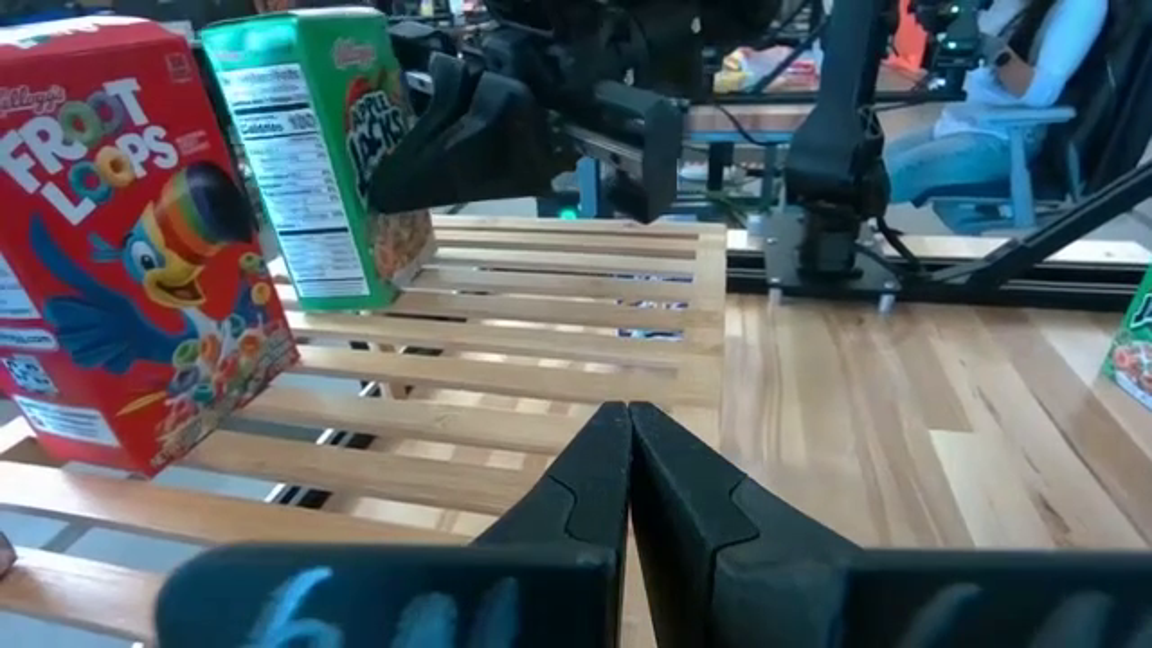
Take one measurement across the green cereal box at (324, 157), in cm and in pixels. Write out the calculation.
Real size ≈ 6.8 cm
Opposite edges: (256, 179), (405, 132)
Apparent size = √((405 − 256)² + (179 − 132)²) = 156 px
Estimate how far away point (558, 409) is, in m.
0.215
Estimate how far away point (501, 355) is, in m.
0.241
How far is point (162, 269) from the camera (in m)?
0.177
